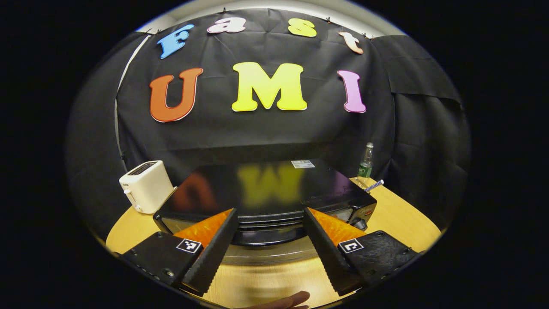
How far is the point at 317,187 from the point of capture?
0.652 ft

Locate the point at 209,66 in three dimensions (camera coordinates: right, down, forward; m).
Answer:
(-0.291, -0.472, 0.446)

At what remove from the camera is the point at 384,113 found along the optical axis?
2.039ft

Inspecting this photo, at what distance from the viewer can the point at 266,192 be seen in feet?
0.63

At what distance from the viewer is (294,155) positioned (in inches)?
23.96

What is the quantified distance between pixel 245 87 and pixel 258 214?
0.56 metres

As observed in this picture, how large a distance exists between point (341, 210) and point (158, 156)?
2.421ft

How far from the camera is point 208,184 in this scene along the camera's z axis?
0.702 feet

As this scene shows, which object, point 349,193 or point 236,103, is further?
point 236,103

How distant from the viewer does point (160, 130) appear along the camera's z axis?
46.9cm

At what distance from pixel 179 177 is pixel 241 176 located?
0.51 metres

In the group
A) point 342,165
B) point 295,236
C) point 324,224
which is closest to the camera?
point 324,224

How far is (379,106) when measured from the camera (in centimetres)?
60.4

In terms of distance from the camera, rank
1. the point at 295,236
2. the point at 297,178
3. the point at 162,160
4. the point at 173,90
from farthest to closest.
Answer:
the point at 162,160 > the point at 173,90 > the point at 297,178 > the point at 295,236

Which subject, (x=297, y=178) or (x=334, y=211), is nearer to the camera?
(x=334, y=211)

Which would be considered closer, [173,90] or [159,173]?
[159,173]

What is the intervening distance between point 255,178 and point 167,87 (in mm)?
660

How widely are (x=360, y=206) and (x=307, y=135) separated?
48.9 cm

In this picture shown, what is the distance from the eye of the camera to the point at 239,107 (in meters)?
0.53

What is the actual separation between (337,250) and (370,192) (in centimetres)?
51.5

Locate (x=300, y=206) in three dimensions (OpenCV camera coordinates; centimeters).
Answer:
(3.4, 6.9, 15.8)

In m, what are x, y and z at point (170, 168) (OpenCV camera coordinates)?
(-0.498, 0.058, 0.526)

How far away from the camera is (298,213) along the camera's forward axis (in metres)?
0.14
